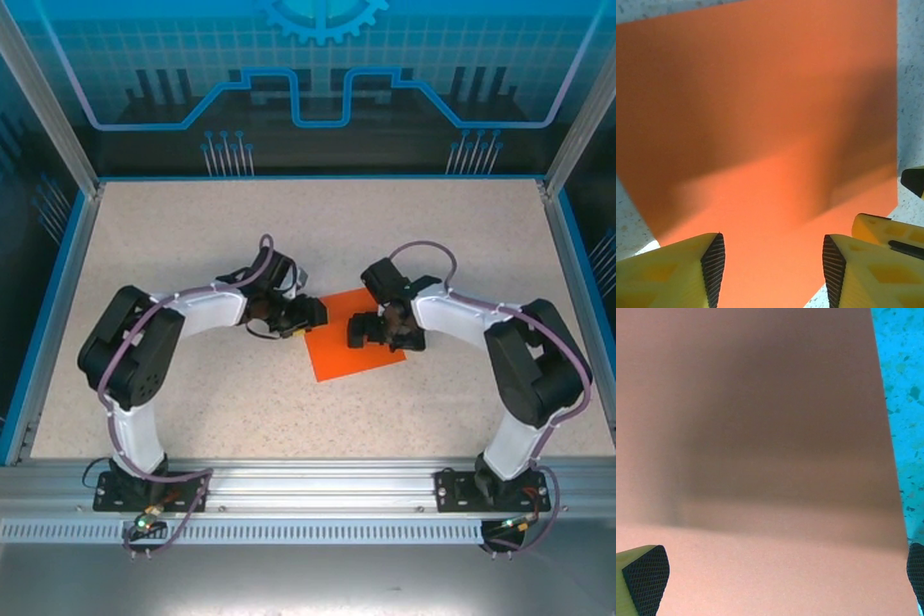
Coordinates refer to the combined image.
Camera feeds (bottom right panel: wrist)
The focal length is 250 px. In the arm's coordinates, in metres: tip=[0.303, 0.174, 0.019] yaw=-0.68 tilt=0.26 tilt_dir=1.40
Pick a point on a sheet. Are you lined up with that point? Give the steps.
Sheet: at (758, 436)
Going straight down, the gripper lands at: (791, 542)
Offset right in the picture ≈ -0.012 m
Offset up in the picture ≈ 0.044 m
Picture right, in the arm's axes = (cos(yaw), sin(yaw)) = (cos(-0.68), sin(-0.68)) = (0.778, -0.629)
Picture up, in the arm's axes = (-sin(yaw), cos(yaw)) = (0.629, 0.778)
Move = offset right × picture right + offset up × picture up = -0.012 × (0.778, -0.629) + 0.044 × (0.629, 0.778) = (0.018, 0.042) m
New position = tip + move = (0.303, 0.174) + (0.018, 0.042) = (0.321, 0.216) m
Distance to move = √(0.018² + 0.042²) = 0.046 m
Lined up (within 0.02 m)? 0.046 ≥ 0.02, so no
